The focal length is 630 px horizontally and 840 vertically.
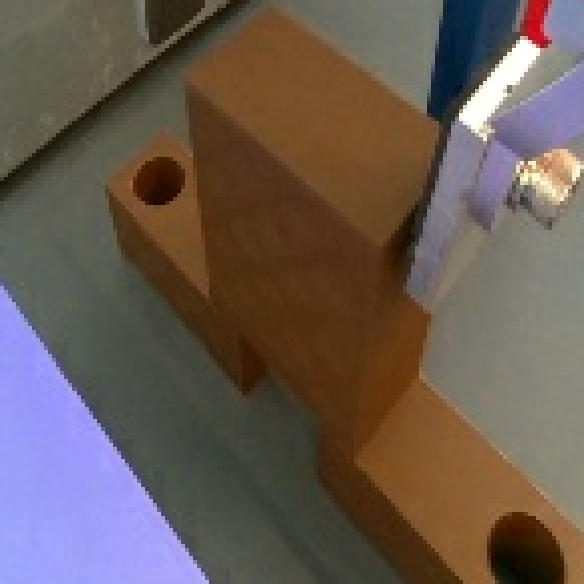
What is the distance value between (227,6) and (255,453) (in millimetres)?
194

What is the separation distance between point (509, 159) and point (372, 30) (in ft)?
0.735

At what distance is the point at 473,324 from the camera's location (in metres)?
0.238

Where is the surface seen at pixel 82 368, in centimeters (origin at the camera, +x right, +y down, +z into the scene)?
(-7.7, 2.1, 22.8)

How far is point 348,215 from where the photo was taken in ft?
0.420

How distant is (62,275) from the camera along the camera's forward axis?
247 millimetres

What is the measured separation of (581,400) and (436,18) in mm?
169

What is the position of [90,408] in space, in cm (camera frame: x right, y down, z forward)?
(-7.1, 3.1, 22.0)

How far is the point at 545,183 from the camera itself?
0.376 feet

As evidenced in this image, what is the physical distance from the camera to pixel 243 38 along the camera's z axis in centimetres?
15.5

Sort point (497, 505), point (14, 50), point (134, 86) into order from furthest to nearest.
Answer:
1. point (134, 86)
2. point (14, 50)
3. point (497, 505)

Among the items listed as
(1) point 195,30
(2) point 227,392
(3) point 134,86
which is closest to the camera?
(2) point 227,392

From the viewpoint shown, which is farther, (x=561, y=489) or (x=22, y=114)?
(x=22, y=114)

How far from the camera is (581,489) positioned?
20.9 centimetres

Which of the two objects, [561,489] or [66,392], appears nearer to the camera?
[66,392]

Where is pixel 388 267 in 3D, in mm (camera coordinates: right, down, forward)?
(20, -4, 132)

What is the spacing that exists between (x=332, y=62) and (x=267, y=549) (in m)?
0.114

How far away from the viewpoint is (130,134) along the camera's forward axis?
28.4 centimetres

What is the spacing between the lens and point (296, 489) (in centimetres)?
20.8

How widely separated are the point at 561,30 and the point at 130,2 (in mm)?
234

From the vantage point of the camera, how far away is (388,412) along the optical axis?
0.187m

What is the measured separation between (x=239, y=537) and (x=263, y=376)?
0.045 meters

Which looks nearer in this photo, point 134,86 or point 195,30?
point 134,86
